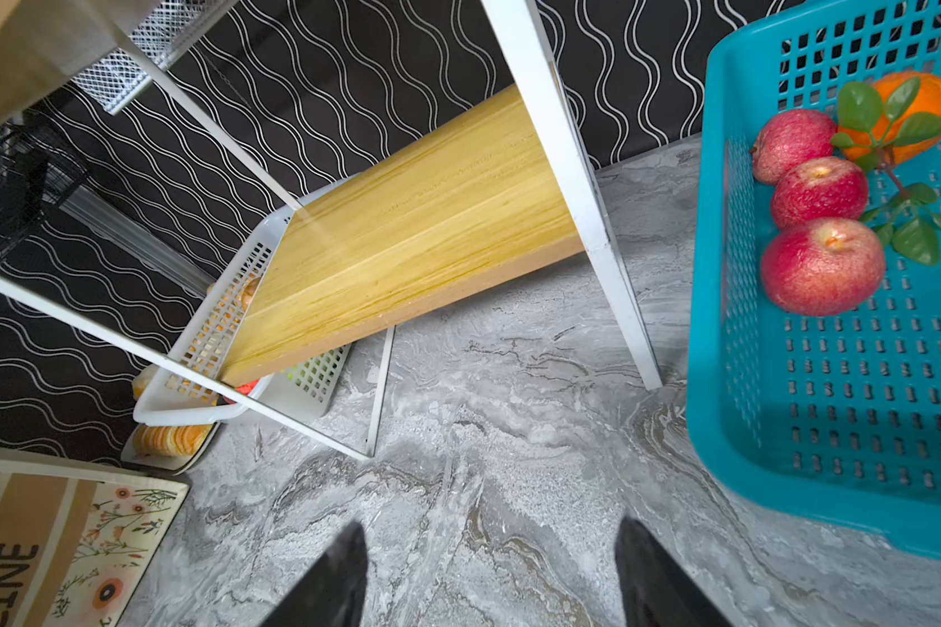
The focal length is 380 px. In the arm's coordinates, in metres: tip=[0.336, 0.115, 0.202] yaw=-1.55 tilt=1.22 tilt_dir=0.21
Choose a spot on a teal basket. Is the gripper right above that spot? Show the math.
Teal basket: at (873, 417)
Going straight down, the gripper lands at: (633, 613)
Error right in the picture: about 0.160 m
Error up in the picture: about 0.081 m
Picture right, in the arm's axes = (cos(yaw), sin(yaw)) = (cos(-1.55), sin(-1.55)) = (0.021, -1.000)
Picture up, in the arm's axes = (-sin(yaw), cos(yaw)) = (1.000, 0.021)
Move = error right * picture right + error up * picture up = 0.160 * (0.021, -1.000) + 0.081 * (1.000, 0.021) = (0.084, -0.158) m
Target = tip + move = (0.336, 0.115) + (0.084, -0.158) = (0.420, -0.043) m
Distance to move = sqrt(0.084^2 + (-0.158)^2) = 0.179 m
Lined up (within 0.02 m)? 0.179 >= 0.02, so no
